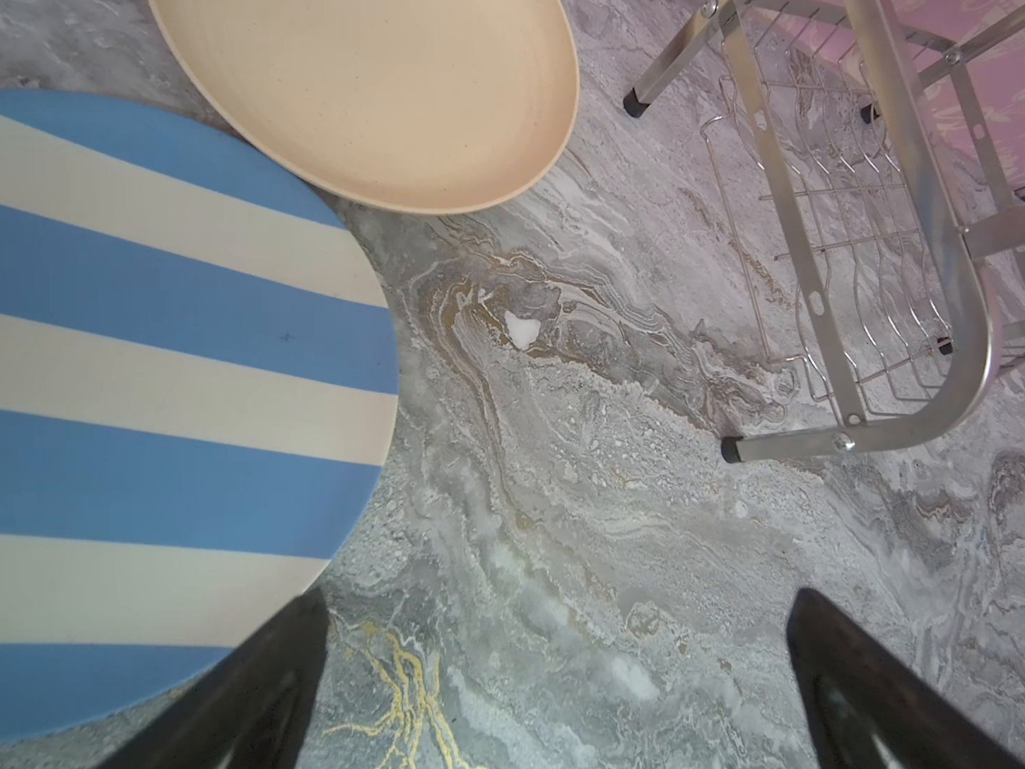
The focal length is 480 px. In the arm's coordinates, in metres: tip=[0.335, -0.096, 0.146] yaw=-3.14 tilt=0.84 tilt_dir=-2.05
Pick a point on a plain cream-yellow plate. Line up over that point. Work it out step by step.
Plain cream-yellow plate: at (381, 49)
Spot straight below the gripper: (409, 542)
Gap right in the image ≈ -0.032 m
Gap up in the image ≈ 0.229 m
Image right, in the arm's axes = (cos(yaw), sin(yaw)) = (cos(-3.14), sin(-3.14)) = (-1.000, -0.002)
Image up, in the arm's axes = (-sin(yaw), cos(yaw)) = (0.002, -1.000)
Move = gap right · image right + gap up · image up = -0.032 · (-1.000, -0.002) + 0.229 · (0.002, -1.000) = (0.032, -0.229) m
Target = tip + move = (0.335, -0.096) + (0.032, -0.229) = (0.367, -0.325) m
Distance to move = √(0.032² + (-0.229)²) = 0.231 m
Lined up before the move (within 0.02 m)? 0.231 ≥ 0.02, so no
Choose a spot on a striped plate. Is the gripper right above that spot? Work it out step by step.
Striped plate: at (141, 353)
Spot straight below the gripper: (409, 542)
Gap right in the image ≈ -0.104 m
Gap up in the image ≈ 0.069 m
Image right, in the arm's axes = (cos(yaw), sin(yaw)) = (cos(-3.14), sin(-3.14)) = (-1.000, -0.002)
Image up, in the arm's axes = (-sin(yaw), cos(yaw)) = (0.002, -1.000)
Move = gap right · image right + gap up · image up = -0.104 · (-1.000, -0.002) + 0.069 · (0.002, -1.000) = (0.104, -0.069) m
Target = tip + move = (0.335, -0.096) + (0.104, -0.069) = (0.439, -0.165) m
Distance to move = √(0.104² + (-0.069)²) = 0.125 m
Lined up (within 0.02 m)? 0.125 ≥ 0.02, so no
